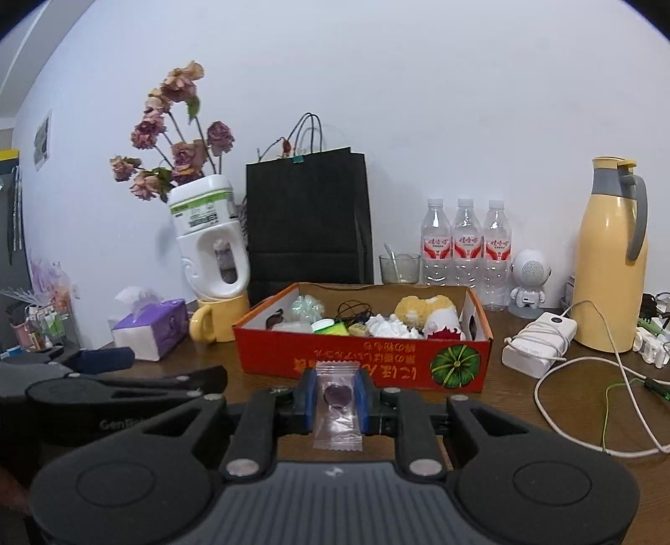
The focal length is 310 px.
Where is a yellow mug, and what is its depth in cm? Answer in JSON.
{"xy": [212, 320], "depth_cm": 50.9}
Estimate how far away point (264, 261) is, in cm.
65.4
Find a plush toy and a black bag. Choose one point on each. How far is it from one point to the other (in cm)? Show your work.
Plush toy: pixel (413, 309), depth ~ 49.3 cm
Black bag: pixel (308, 205), depth ~ 58.7 cm
Gap across the image ~ 26.9 cm
Depth gap = 58.7 - 49.3 = 9.4 cm
Total distance = sqrt(gap across the image**2 + depth gap**2) = sqrt(26.9**2 + 9.4**2) = 28.5 cm
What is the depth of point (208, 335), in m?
0.498
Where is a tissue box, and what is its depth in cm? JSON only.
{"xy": [161, 324], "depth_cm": 47.0}
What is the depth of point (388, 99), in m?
0.556
